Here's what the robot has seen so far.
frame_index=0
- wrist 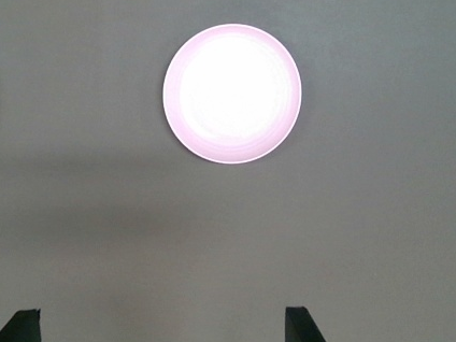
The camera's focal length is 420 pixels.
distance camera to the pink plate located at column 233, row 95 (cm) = 61.0
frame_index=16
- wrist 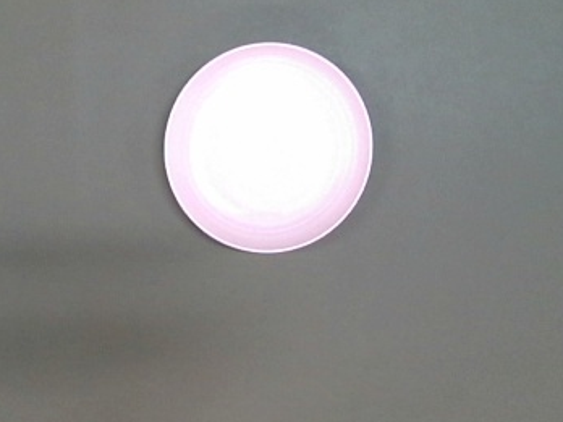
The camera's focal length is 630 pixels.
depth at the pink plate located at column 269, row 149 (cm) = 61.1
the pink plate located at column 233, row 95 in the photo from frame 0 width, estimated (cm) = 19.9
